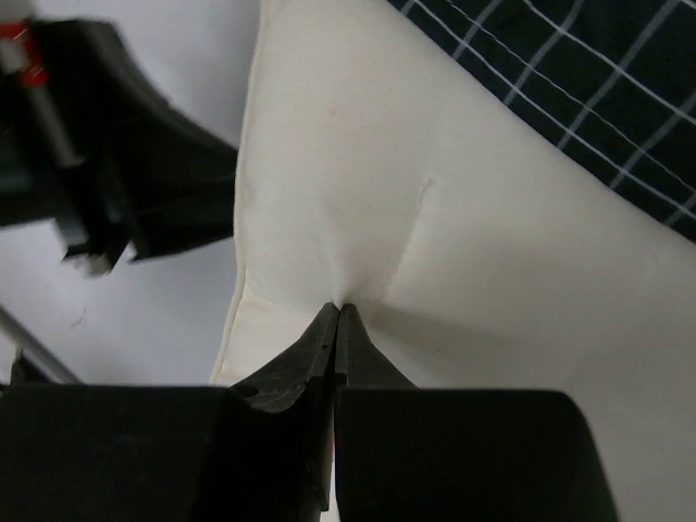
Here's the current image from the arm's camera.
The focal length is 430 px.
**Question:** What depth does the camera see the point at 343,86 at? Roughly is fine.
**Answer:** The depth is 17 centimeters.

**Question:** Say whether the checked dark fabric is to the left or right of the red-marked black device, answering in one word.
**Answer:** Right

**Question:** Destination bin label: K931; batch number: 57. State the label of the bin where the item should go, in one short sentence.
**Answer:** The destination bin label is K931.

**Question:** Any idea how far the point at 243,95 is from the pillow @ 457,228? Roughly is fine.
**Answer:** Best guess: 19 centimeters.

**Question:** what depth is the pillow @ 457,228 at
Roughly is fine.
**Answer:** Roughly 17 centimeters.

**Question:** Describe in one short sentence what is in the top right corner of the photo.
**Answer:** It is a dark fabric with a pattern of white and grey crossing lines.

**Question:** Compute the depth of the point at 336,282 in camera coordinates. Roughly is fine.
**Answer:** 18 centimeters or so.

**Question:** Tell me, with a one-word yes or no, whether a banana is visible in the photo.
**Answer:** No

